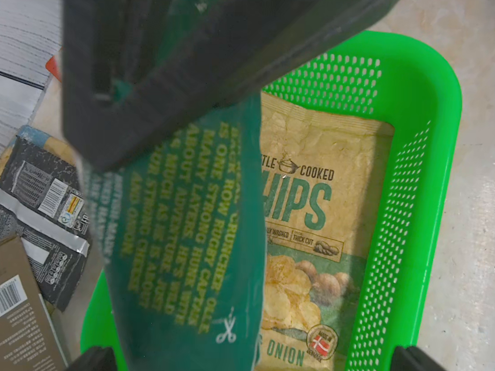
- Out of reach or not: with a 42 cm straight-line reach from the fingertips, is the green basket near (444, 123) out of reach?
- no
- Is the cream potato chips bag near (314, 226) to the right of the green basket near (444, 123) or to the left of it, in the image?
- left
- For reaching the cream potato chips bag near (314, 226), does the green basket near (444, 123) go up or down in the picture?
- down
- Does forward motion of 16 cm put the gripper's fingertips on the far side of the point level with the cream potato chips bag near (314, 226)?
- no
